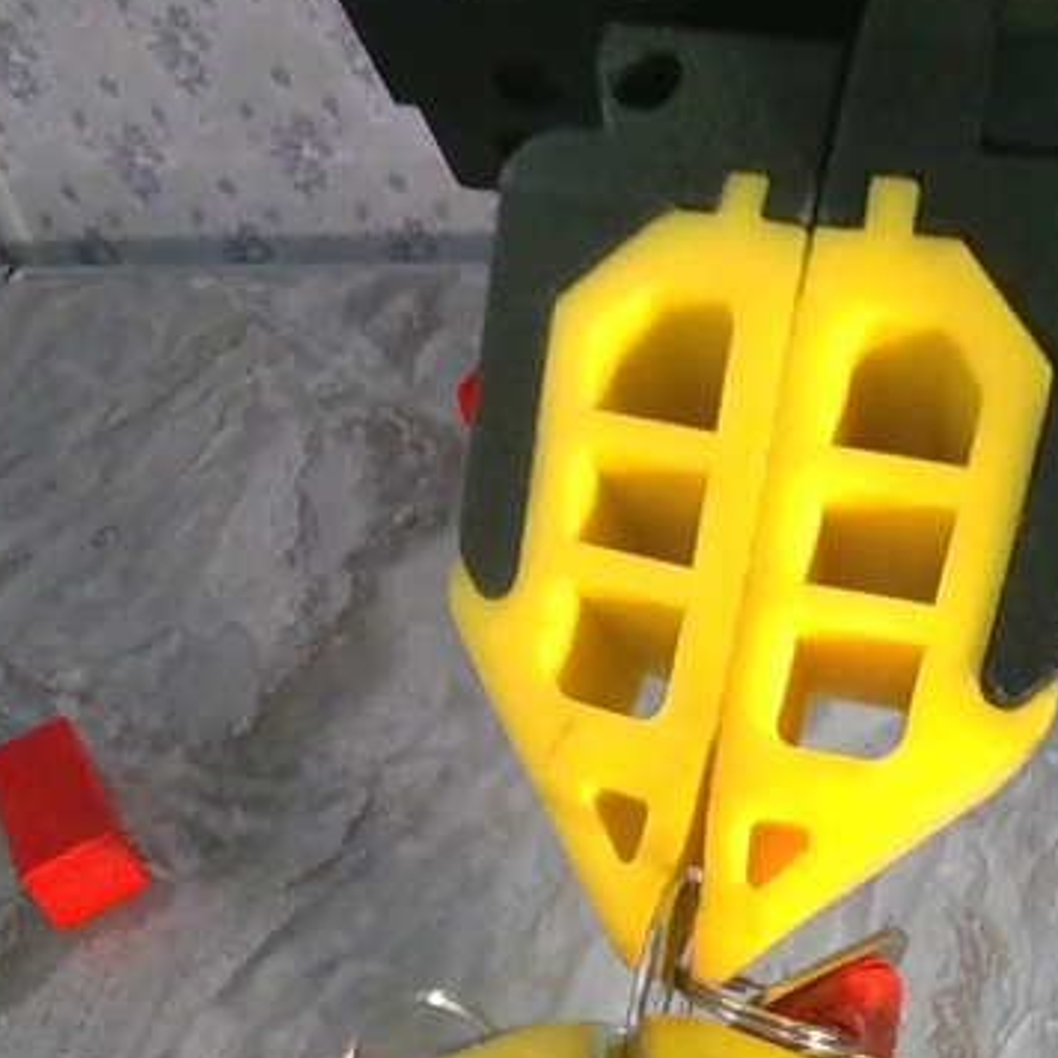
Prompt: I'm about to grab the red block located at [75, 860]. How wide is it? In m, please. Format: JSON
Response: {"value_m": 0.032}

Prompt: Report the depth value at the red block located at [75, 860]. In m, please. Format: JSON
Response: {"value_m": 0.345}

